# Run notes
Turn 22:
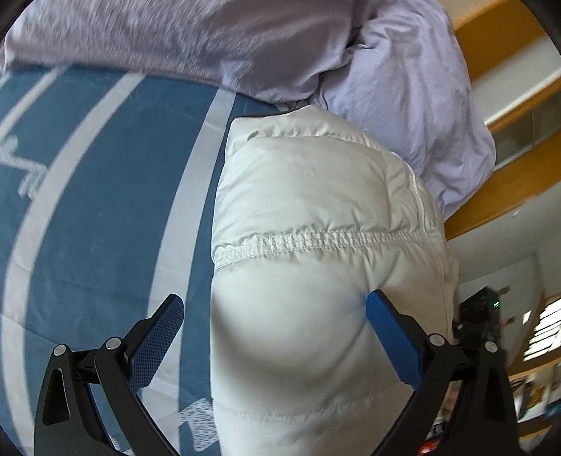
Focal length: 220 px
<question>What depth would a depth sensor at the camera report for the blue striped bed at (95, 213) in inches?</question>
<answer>5.3</answer>
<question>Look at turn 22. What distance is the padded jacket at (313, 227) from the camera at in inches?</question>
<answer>4.5</answer>
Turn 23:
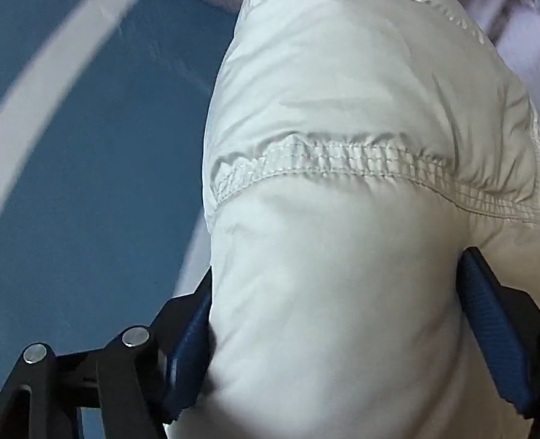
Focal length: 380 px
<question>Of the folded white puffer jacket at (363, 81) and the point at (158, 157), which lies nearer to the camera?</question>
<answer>folded white puffer jacket at (363, 81)</answer>
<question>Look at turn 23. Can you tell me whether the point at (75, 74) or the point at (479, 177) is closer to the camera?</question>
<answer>point at (479, 177)</answer>
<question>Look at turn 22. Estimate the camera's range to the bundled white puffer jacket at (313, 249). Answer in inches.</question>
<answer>4.3</answer>
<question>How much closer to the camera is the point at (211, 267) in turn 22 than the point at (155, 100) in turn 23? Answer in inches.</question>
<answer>1.5</answer>
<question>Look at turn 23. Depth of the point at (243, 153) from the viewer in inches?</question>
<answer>3.9</answer>
